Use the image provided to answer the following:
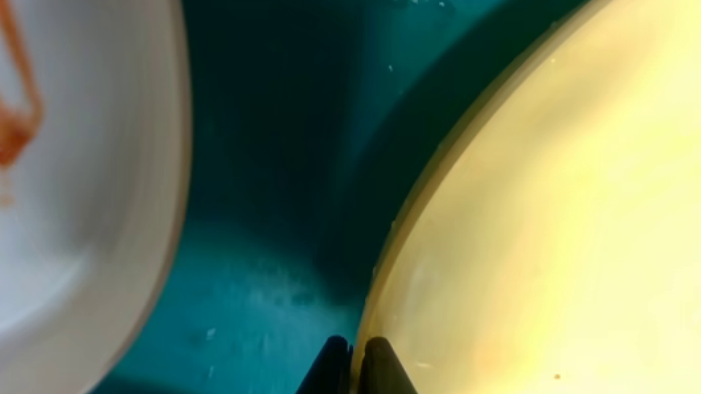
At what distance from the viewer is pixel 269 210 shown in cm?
9.3

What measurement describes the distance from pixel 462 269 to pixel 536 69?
0.044 metres

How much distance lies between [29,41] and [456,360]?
0.107 metres

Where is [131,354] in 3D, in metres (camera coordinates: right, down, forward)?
(-0.055, 0.040, 0.107)

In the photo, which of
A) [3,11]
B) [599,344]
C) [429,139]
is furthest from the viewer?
[599,344]

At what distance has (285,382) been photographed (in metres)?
0.115

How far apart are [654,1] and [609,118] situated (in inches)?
0.88

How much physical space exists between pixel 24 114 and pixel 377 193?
0.065 m

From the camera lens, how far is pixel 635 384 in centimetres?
11.6

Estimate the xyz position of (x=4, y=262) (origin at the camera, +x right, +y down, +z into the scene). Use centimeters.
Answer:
(-6.9, 1.3, 8.6)

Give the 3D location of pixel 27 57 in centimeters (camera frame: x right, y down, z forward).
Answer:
(-5.1, -2.2, 6.9)

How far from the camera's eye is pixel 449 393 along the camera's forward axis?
108mm

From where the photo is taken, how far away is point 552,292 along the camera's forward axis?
102 millimetres

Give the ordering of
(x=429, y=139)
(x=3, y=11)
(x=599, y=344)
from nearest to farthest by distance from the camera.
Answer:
(x=3, y=11), (x=429, y=139), (x=599, y=344)

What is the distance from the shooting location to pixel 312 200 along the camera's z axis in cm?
9.4

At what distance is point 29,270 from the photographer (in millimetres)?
87

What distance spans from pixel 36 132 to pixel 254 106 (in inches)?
1.48

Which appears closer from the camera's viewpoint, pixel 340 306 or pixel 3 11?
pixel 3 11

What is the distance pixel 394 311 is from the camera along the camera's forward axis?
0.321ft

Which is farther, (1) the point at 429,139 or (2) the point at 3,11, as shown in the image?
(1) the point at 429,139

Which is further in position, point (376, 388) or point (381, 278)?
point (381, 278)

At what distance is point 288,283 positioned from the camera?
102 mm

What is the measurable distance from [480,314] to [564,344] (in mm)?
27
